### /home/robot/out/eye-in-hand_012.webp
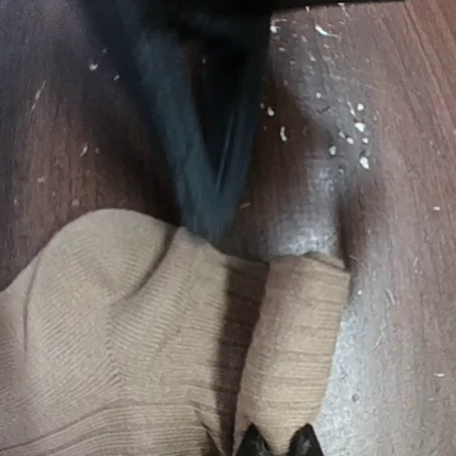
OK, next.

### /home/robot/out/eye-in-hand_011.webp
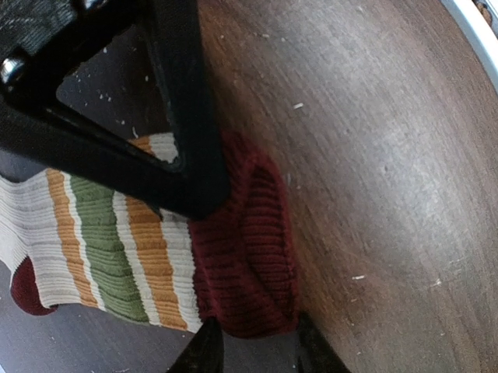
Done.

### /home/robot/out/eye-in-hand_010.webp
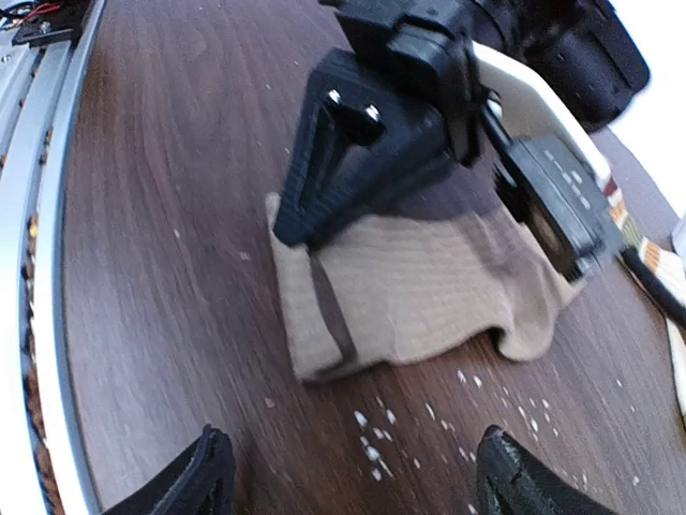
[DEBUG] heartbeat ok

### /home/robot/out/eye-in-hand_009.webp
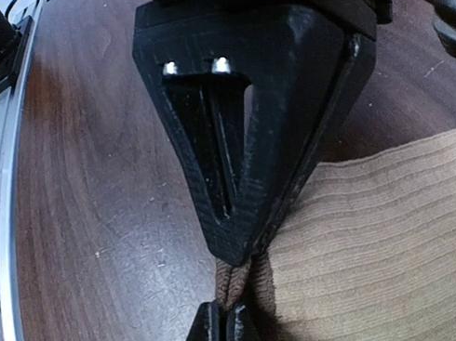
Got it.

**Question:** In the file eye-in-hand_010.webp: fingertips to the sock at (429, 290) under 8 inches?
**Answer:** Yes.

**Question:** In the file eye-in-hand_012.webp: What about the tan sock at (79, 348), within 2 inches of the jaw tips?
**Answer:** No.

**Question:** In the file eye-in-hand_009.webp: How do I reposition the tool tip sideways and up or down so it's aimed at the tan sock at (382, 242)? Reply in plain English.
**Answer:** The horizontal and vertical correction to target the tan sock at (382, 242) is 2 inches to the right and 1 inch up.

